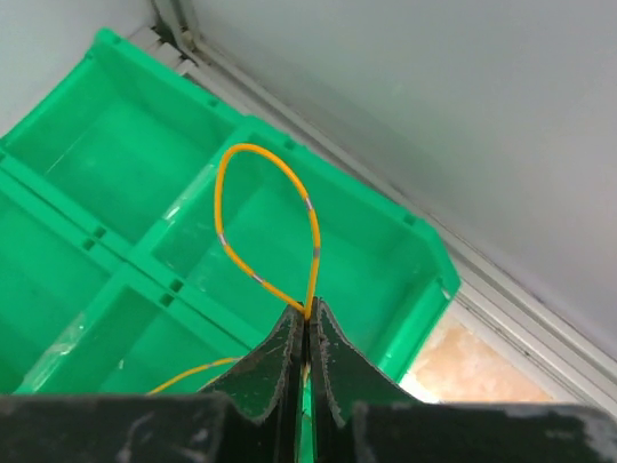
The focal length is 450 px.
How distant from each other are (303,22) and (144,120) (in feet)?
0.532

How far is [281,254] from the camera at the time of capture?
0.348 metres

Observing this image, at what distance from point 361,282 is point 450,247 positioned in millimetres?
94

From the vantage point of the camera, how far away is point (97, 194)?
0.370 m

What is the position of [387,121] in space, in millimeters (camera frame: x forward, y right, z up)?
(341, 60, 83)

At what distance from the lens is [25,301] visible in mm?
342

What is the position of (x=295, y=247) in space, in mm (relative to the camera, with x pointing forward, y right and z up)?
(350, -10, -13)

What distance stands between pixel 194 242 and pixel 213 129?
83 mm

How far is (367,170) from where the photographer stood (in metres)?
0.417

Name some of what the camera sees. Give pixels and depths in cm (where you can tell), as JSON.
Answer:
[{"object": "green plastic compartment tray", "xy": [81, 143], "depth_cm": 38.5}, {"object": "thin orange wire", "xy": [218, 206]}]

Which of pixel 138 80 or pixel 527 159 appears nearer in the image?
pixel 527 159

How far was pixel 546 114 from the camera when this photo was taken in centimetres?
23.0

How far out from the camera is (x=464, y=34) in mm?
232

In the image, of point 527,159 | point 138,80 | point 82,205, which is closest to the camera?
point 527,159

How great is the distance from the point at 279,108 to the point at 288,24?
107mm

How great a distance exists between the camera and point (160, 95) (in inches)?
13.35

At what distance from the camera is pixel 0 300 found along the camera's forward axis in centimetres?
34.2

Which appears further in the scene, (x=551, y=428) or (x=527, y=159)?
(x=527, y=159)
